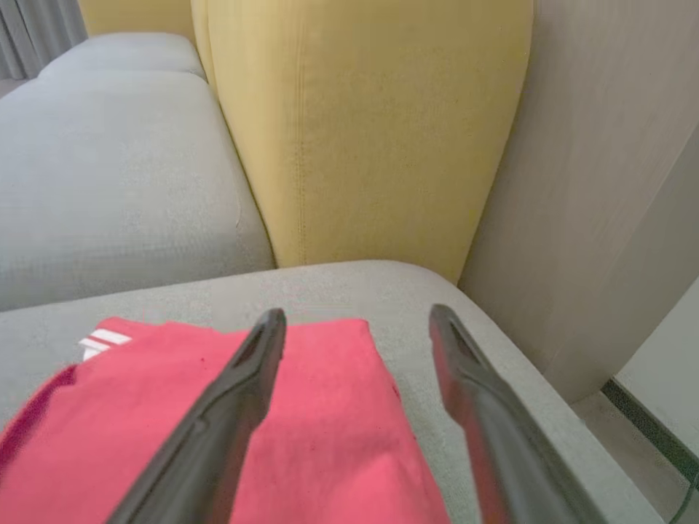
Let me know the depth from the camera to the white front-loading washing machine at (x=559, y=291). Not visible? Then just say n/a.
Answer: n/a
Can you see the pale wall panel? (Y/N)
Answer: Y
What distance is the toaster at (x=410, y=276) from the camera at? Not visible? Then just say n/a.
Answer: n/a
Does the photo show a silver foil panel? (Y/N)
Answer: N
